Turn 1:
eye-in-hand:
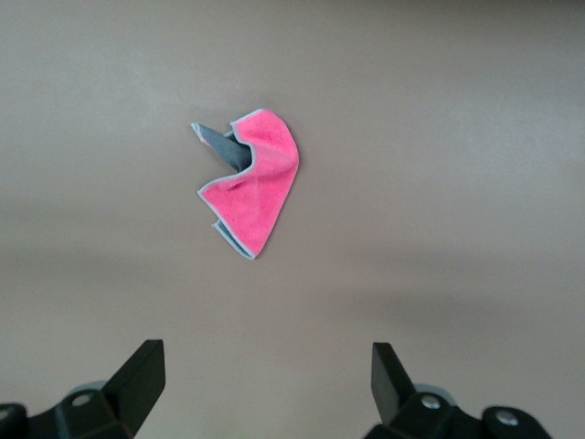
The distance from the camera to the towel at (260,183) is 52.9 centimeters.
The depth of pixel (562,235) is 55.2 centimeters.
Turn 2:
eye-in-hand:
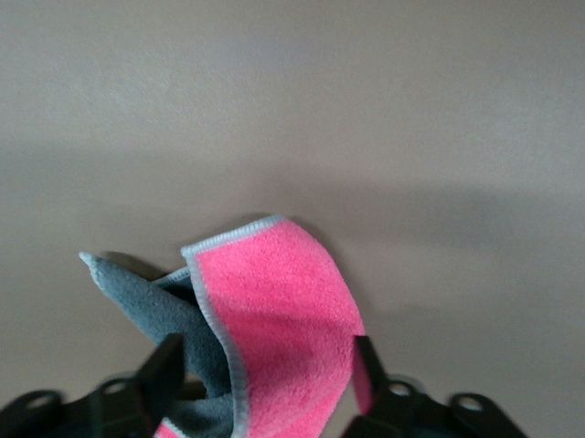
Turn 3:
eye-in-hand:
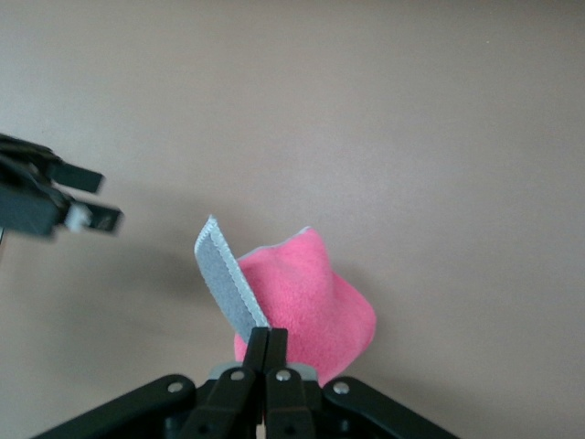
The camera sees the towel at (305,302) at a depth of 19.5 centimeters.
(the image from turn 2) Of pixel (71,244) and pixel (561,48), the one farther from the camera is pixel (71,244).
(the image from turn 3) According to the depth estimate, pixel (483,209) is 44.0 centimeters from the camera.
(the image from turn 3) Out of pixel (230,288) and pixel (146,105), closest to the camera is pixel (230,288).
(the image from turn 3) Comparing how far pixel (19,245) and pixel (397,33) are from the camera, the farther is pixel (19,245).
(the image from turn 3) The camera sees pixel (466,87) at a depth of 46.3 centimeters.
